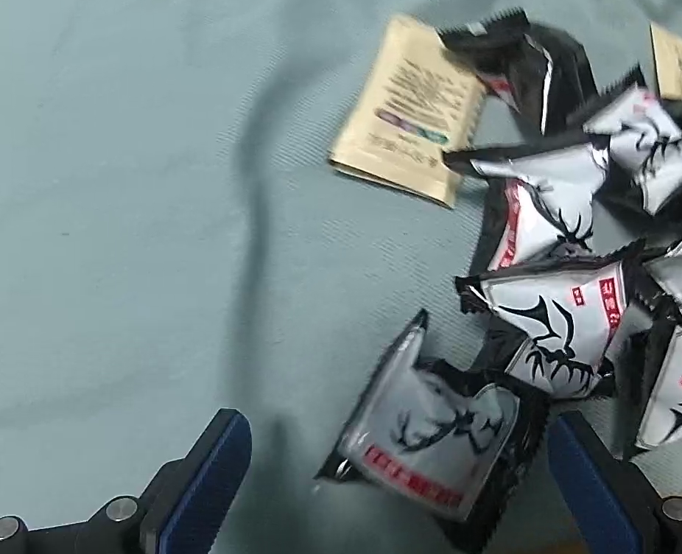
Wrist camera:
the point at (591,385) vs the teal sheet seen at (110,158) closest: point at (591,385)
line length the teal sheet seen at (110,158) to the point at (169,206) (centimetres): 4.3
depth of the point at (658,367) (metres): 0.109
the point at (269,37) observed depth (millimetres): 179
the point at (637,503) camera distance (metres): 0.064
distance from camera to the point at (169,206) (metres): 0.163
